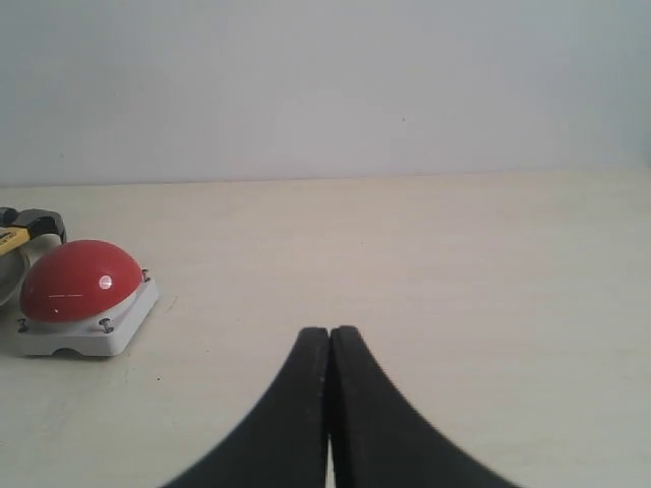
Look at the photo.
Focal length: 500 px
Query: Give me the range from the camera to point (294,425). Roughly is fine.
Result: Around 8 centimeters.
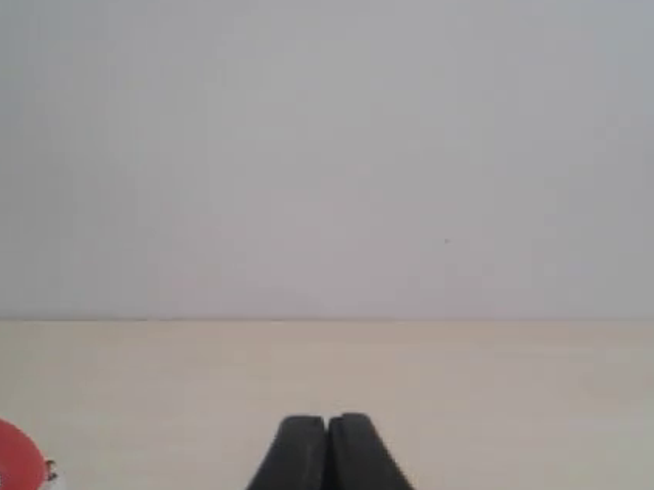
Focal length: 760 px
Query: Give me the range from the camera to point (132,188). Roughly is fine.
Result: Around 67 centimeters.
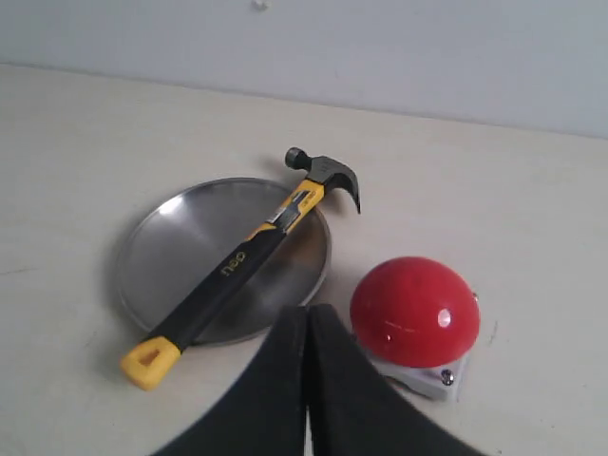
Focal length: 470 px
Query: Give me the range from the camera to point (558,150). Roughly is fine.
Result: Around 51 centimeters.
